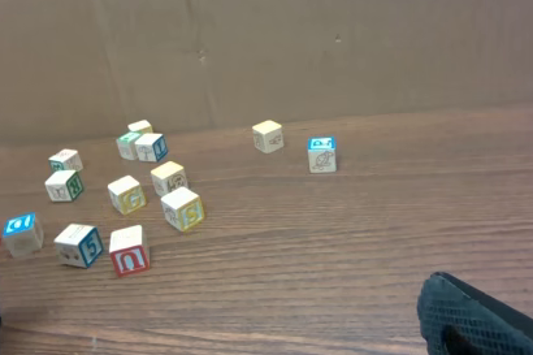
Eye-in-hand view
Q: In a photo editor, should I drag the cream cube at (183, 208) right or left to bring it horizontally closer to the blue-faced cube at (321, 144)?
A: right
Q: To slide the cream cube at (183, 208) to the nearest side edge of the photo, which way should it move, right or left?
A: left
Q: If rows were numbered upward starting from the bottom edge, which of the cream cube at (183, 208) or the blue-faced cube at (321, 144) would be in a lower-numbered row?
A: the cream cube
